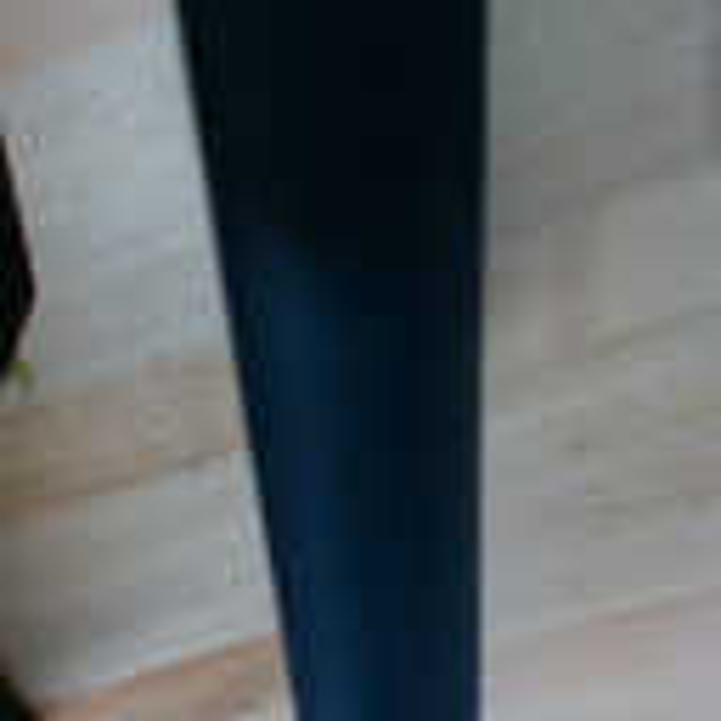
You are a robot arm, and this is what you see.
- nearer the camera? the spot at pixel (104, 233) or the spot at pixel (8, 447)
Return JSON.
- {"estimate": "spot at pixel (104, 233)"}
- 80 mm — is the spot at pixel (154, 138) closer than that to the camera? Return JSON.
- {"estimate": false}
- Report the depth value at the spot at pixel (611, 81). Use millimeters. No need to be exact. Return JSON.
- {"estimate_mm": 188}
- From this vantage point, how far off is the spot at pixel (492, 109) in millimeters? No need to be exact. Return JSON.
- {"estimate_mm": 188}
